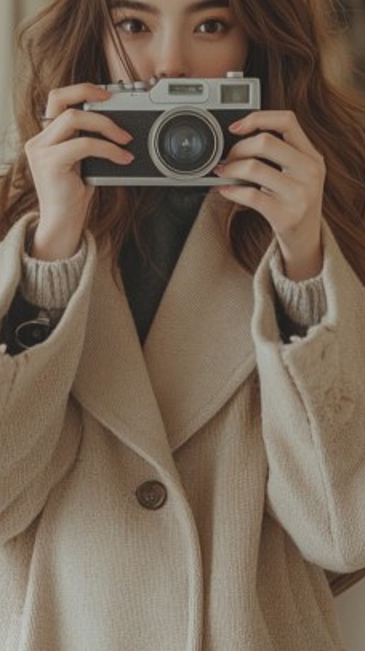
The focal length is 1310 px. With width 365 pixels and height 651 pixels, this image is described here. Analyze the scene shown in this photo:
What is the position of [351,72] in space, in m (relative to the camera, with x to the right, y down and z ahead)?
(0.17, -0.26, 1.32)

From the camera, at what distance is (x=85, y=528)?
1.15 metres

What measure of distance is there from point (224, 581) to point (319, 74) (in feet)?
1.66

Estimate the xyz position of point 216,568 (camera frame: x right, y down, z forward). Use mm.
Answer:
(29, 206, 1132)

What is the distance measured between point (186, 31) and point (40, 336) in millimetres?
321

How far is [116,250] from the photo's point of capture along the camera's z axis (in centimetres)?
121

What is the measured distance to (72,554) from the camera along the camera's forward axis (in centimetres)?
115

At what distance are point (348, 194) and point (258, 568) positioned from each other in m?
0.39

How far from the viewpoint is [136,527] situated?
1146 millimetres

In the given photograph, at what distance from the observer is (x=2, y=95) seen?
4.37 feet

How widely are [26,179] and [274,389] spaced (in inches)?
14.2

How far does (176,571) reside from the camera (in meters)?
1.14

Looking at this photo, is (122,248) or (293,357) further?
(122,248)

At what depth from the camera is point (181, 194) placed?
1235mm

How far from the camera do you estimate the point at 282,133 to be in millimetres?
1083

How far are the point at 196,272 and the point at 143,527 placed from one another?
0.76 feet

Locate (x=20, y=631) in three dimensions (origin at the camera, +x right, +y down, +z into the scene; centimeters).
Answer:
(-14, 27, 117)

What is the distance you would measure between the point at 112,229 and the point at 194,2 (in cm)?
22

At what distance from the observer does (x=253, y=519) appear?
1142mm
